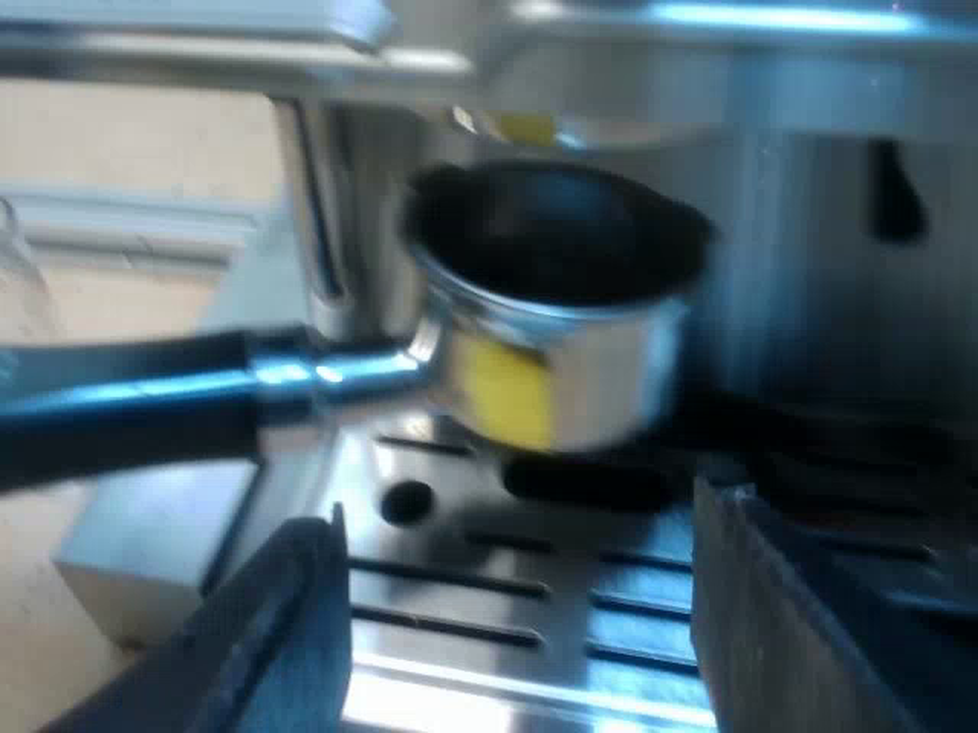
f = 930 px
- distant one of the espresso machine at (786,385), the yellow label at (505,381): espresso machine
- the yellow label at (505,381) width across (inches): 0.8
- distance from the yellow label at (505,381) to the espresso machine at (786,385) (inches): 5.9
